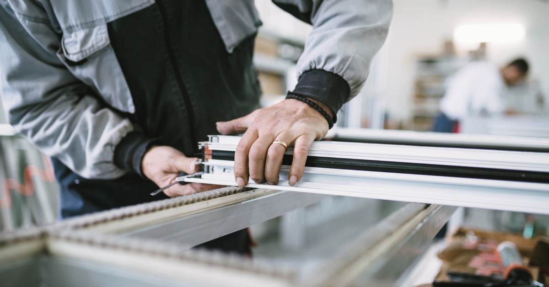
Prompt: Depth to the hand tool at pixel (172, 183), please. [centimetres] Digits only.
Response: 63.2

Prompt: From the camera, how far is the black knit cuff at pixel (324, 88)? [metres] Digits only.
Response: 0.653

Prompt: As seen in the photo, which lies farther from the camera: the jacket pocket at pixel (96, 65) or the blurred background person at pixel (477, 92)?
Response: blurred background person

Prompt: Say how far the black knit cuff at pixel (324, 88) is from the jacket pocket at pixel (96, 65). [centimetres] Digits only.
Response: 37.6

